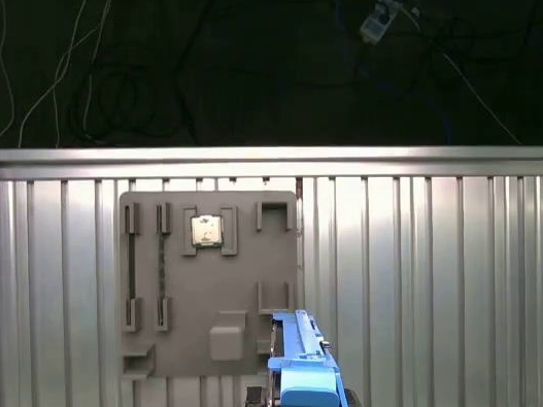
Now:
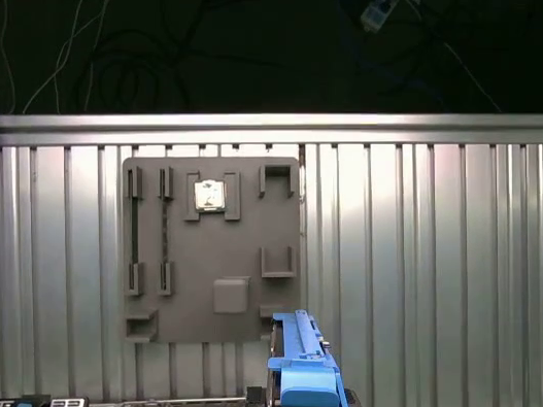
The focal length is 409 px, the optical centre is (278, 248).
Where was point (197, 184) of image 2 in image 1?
[194, 220]
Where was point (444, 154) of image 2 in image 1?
[442, 185]
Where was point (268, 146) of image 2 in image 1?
[265, 180]
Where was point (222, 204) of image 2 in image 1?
[218, 239]
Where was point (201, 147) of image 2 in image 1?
[198, 181]
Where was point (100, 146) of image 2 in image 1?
[97, 180]
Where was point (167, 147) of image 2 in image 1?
[164, 181]
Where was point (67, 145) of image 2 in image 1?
[64, 179]
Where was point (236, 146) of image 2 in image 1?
[233, 180]
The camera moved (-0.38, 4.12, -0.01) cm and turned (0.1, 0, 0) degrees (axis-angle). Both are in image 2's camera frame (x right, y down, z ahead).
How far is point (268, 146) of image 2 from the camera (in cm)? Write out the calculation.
Match in image 1: (265, 180)
Lens distortion: small
With the camera's turn undone = (265, 180) rotated by (-0.1, 0, 0) degrees = (265, 181)
Disparity in y = 181 − 146 = 35 px
Pixels from centre = 181 − 248 = -67 px
Depth = (focal length × move down − pixels from centre × move ahead) / disparity = (409 × 4.12 − (-67) × (-0.01)) / 35 = (1685.08 − 0.67) / 35 = 1684.41 / 35 = 48.1 cm
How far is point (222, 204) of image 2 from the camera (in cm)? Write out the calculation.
Match in image 1: (218, 239)
Lens distortion: small
With the camera's turn undone = (218, 239) rotated by (-0.1, 0, 0) degrees = (218, 240)
Disparity in y = 240 − 204 = 36 px
Pixels from centre = 240 − 248 = -8 px
Depth = (focal length × move down − pixels from centre × move ahead) / disparity = (409 × 4.12 − (-8) × (-0.01)) / 36 = (1685.08 − 0.08) / 36 = 1685 / 36 = 46.8 cm
